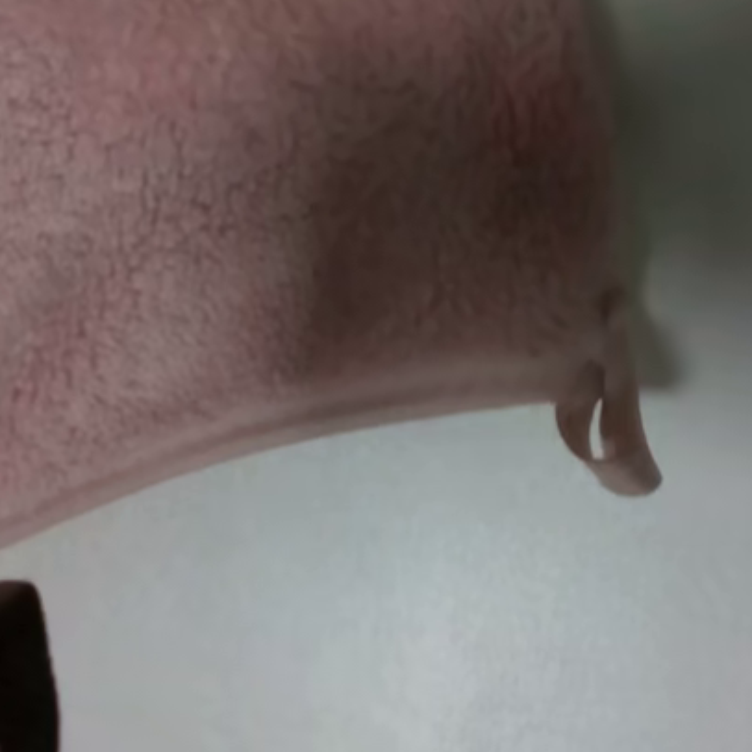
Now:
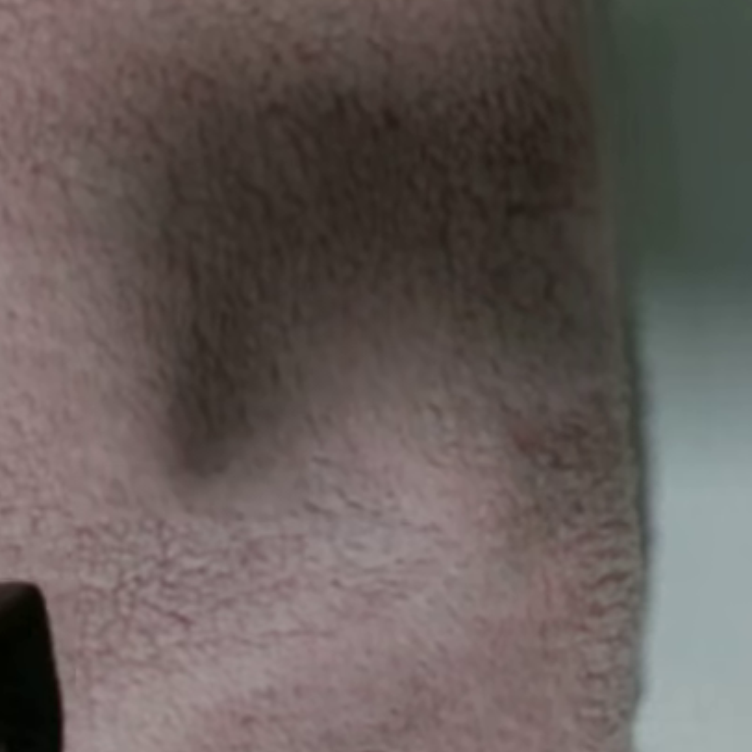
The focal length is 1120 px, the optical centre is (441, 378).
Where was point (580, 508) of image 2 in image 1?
[534, 35]
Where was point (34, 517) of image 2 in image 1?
[66, 140]
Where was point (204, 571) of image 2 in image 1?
[212, 160]
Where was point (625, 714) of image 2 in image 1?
[618, 253]
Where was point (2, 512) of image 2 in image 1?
[40, 140]
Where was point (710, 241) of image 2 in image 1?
out of view
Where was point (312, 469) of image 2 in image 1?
[287, 38]
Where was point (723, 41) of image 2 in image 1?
out of view
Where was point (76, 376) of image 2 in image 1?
out of view
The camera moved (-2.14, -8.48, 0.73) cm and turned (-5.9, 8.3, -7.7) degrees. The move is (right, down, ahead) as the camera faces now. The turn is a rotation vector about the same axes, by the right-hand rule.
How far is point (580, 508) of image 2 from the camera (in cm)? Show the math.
Match in image 1: (534, 35)
Lens distortion: small
Without the rotation = (534, 35) rotated by (5.9, -8.3, 7.7) degrees = (427, -88)
Parallax in y = -88 − 508 = -596 px
Pixels from centre = -88 − 378 = -466 px
Depth = (focal length × move down − pixels from centre × move ahead) / parallax = (1120 × (-8.48) − (-466) × 0.73) / (-596) = (-9497.6 − (-340.18)) / (-596) = -9157.42 / (-596) = 15.4 cm
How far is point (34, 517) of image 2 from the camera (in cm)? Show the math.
Match in image 1: (66, 140)
Lens distortion: small
Without the rotation = (66, 140) rotated by (5.9, -8.3, 7.7) degrees = (-92, -67)
Parallax in y = -67 − 517 = -584 px
Pixels from centre = -67 − 378 = -445 px
Depth = (focal length × move down − pixels from centre × move ahead) / parallax = (1120 × (-8.48) − (-445) × 0.73) / (-584) = (-9497.6 − (-324.85)) / (-584) = -9172.75 / (-584) = 15.7 cm
